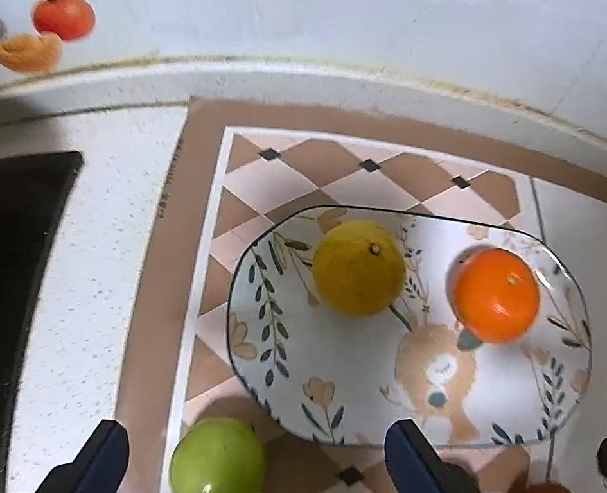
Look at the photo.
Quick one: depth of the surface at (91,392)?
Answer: Close to 237 millimetres.
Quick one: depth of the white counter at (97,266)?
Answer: Close to 278 millimetres.
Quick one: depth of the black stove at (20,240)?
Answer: Close to 280 millimetres.
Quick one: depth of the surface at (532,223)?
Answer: Close to 321 millimetres.
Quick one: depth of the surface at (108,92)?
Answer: Close to 332 millimetres.
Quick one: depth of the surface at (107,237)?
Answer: Close to 289 millimetres.
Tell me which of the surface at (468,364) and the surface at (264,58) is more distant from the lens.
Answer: The surface at (264,58), it's more distant.
